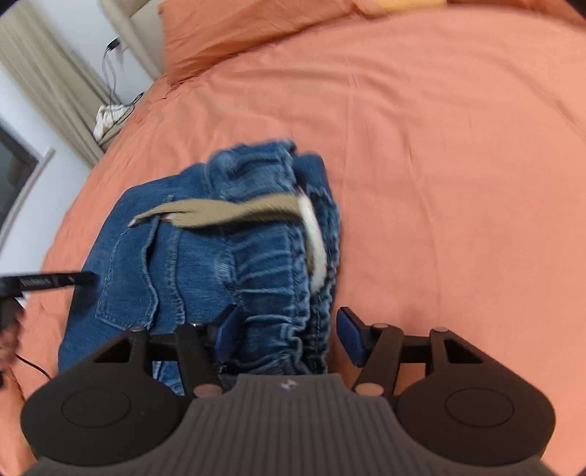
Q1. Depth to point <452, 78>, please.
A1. 243 millimetres

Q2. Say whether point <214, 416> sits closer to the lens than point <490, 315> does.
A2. yes

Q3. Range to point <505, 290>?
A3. 139 millimetres

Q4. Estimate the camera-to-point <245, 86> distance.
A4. 448 millimetres

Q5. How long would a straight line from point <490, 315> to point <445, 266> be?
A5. 48 millimetres

